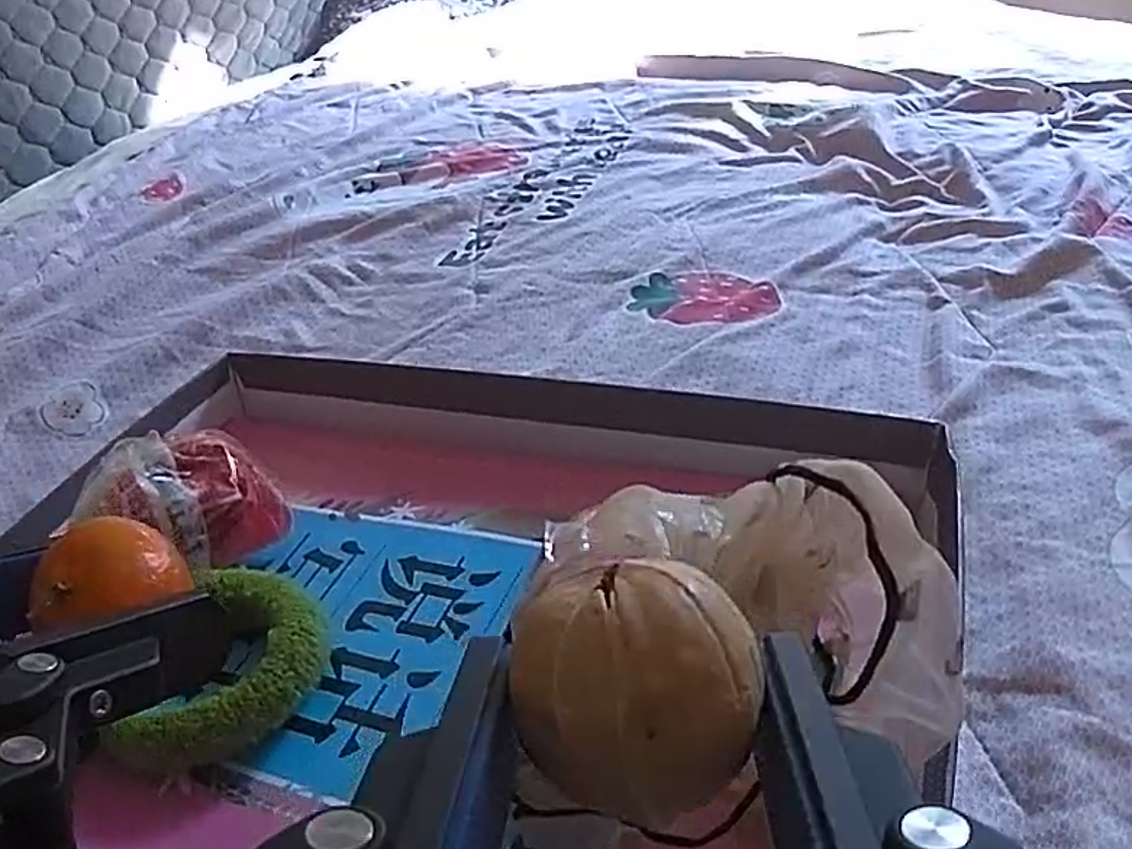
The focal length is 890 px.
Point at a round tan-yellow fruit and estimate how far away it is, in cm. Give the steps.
Location: (637, 671)
Endpoints: (512, 693), (761, 693)
Apparent size = 761 − 512 = 249 px
Physical size ≈ 3.0 cm
Depth = focal length × physical size / apparent size = 890 × 3.0 / 249 = 10.7 cm
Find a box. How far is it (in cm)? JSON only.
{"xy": [347, 435], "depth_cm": 35.5}
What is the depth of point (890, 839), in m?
0.073
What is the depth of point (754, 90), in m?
0.740
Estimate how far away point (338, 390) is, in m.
0.357
